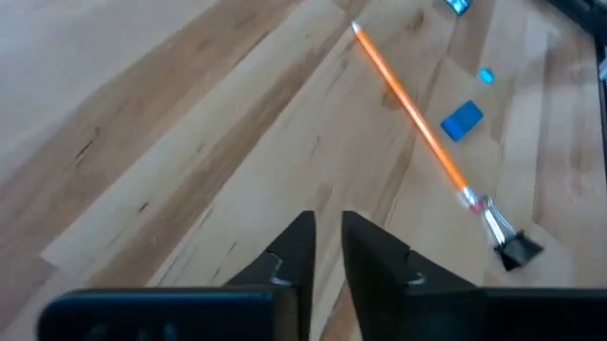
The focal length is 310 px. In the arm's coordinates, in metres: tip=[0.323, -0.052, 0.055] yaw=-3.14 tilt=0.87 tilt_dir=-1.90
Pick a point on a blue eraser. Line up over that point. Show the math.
Blue eraser: pixel (460, 122)
Spot straight below the gripper: (275, 262)
Offset right in the image: about 0.158 m
Offset up in the image: about 0.127 m
Image right, in the arm's axes = (cos(yaw), sin(yaw)) = (cos(-3.14), sin(-3.14)) = (-1.000, -0.002)
Image up, in the arm's axes = (-sin(yaw), cos(yaw)) = (0.002, -1.000)
Move = offset right * image right + offset up * image up = 0.158 * (-1.000, -0.002) + 0.127 * (0.002, -1.000) = (-0.158, -0.127) m
New position = tip + move = (0.323, -0.052) + (-0.158, -0.127) = (0.165, -0.179) m
Distance to move = sqrt((-0.158)^2 + (-0.127)^2) = 0.203 m
Lined up to begin with (within 0.02 m)? 0.203 >= 0.02, so no
